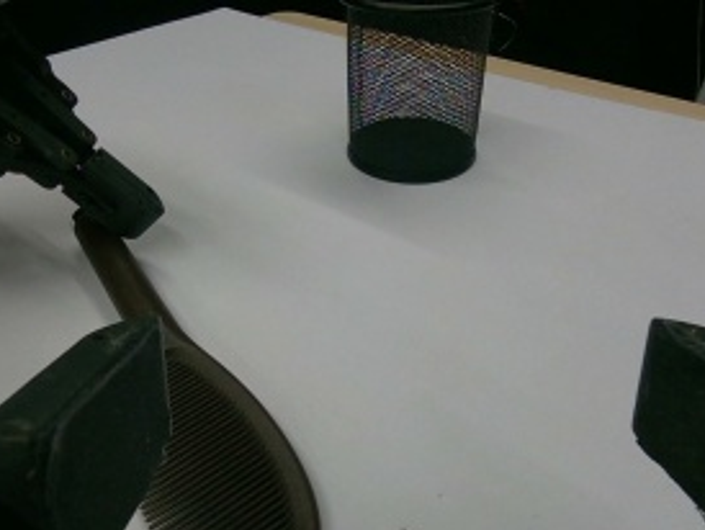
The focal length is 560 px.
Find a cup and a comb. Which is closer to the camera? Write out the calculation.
Cup: at (418, 39), depth ≈ 28.1 cm
Comb: at (230, 510), depth ≈ 17.6 cm
Compare the depths: 17.6 < 28.1
Closer: comb
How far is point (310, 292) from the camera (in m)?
0.263
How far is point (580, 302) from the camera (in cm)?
25.4
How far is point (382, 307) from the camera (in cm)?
25.5
